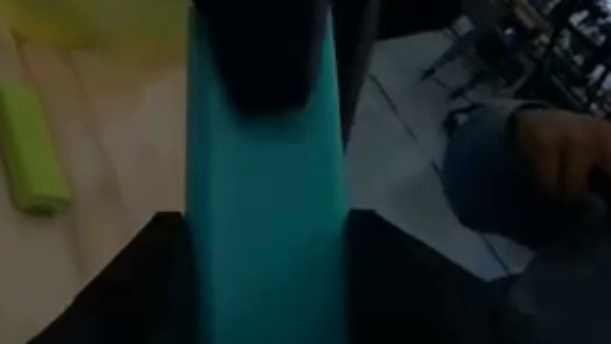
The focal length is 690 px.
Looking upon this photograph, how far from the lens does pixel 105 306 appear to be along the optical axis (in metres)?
0.072

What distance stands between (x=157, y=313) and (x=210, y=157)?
37mm

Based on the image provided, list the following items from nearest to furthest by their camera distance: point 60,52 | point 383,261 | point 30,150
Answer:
point 383,261, point 30,150, point 60,52

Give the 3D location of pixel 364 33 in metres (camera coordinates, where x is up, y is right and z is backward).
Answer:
(0.029, 0.012, -0.144)

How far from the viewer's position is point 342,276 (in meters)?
0.102

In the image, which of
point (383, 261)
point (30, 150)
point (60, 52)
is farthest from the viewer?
point (60, 52)

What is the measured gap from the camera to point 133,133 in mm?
438

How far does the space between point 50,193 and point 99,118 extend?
0.356 feet

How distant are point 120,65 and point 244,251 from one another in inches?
16.12

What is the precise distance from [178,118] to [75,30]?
100 millimetres

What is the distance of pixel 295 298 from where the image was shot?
0.327 ft

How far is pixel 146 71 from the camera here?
50.5 cm

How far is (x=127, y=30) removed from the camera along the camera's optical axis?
46.8 centimetres

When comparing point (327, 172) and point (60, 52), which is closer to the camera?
point (327, 172)

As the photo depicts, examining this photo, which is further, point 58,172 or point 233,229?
point 58,172

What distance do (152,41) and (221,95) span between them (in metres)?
0.416

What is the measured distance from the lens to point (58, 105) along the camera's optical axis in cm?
39.4

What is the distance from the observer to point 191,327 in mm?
90

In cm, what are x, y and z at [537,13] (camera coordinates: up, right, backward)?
(99.3, 142.5, -448.7)

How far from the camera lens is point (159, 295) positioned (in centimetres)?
7.5

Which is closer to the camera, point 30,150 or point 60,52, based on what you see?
point 30,150

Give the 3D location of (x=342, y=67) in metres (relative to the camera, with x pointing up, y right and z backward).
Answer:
(0.021, 0.007, -0.136)

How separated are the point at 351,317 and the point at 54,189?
0.842 ft
